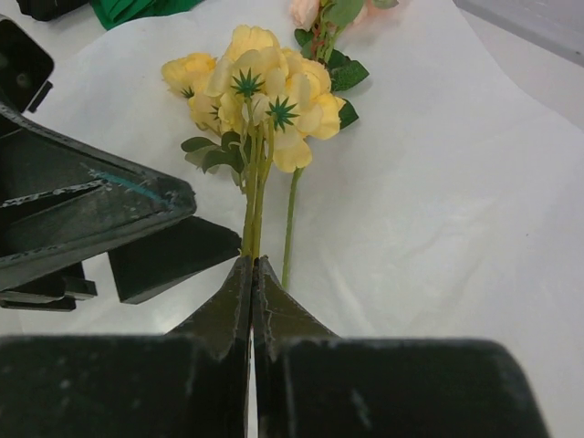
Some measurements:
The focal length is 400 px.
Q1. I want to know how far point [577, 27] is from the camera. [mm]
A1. around 435 millimeters

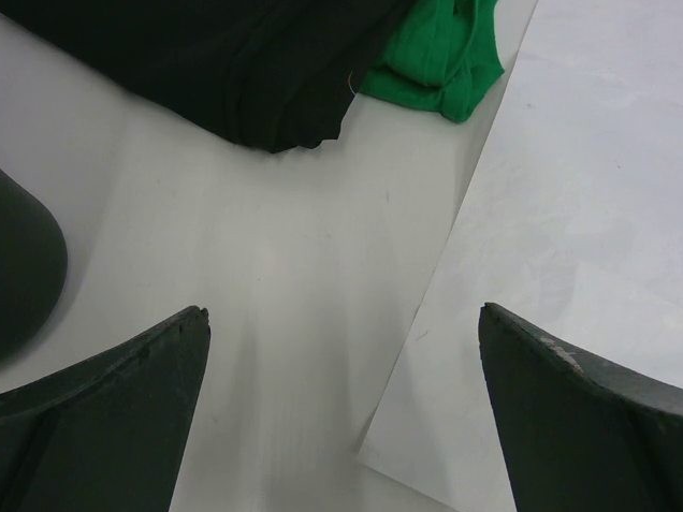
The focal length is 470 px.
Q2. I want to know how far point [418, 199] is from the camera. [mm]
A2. around 232 millimeters

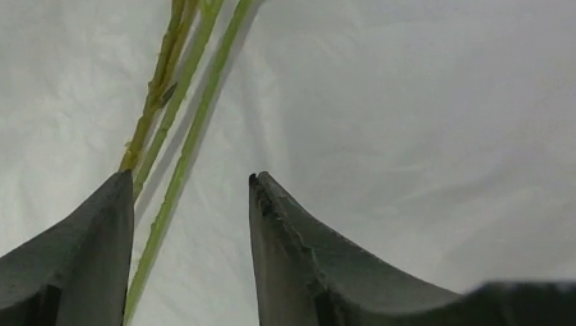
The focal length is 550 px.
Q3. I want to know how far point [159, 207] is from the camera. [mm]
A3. around 256 millimeters

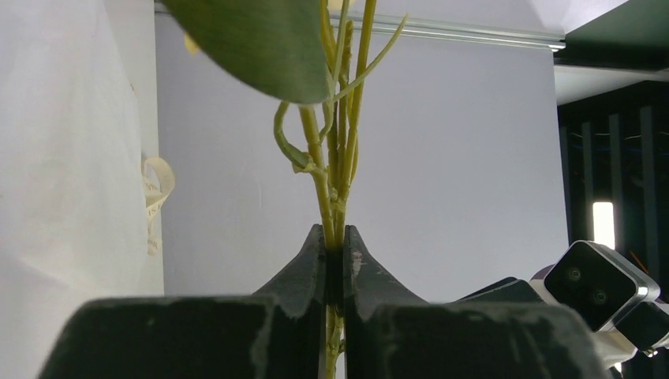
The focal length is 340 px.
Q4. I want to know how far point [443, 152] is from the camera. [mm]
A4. around 769 millimeters

